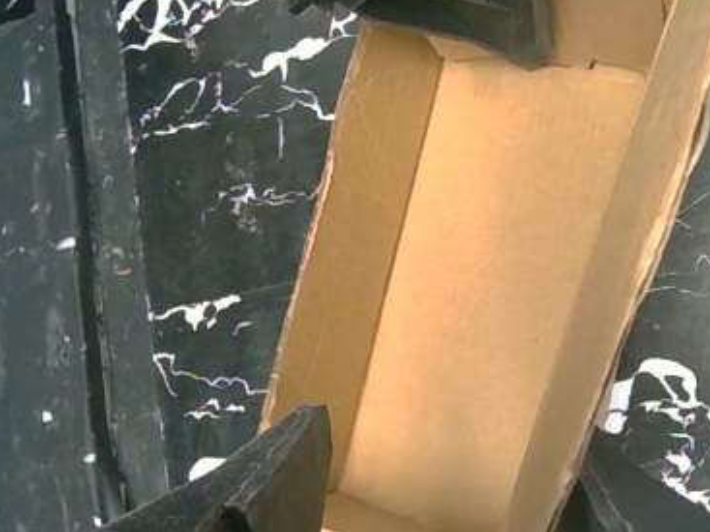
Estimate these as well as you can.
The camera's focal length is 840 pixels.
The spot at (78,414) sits 38.2 centimeters from the camera.
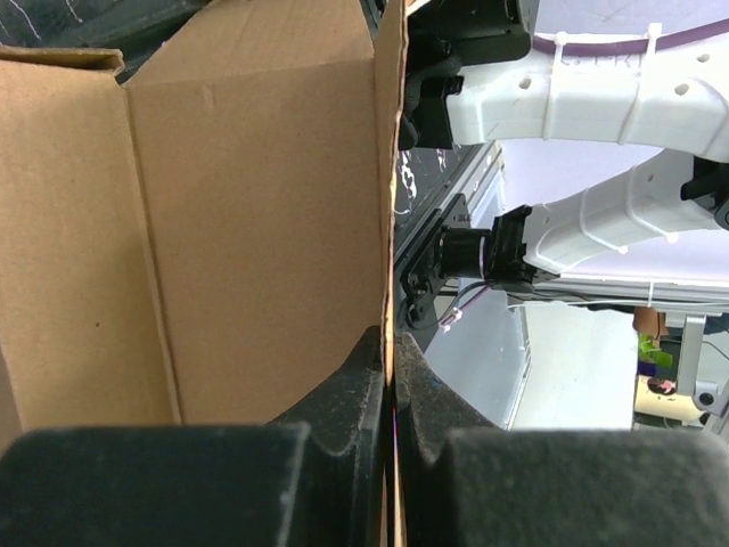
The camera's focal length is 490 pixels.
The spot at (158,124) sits 17.5 centimeters from the camera.
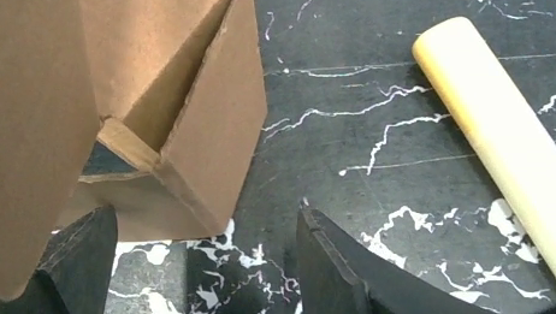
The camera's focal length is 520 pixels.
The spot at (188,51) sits 12.2 centimeters from the camera.
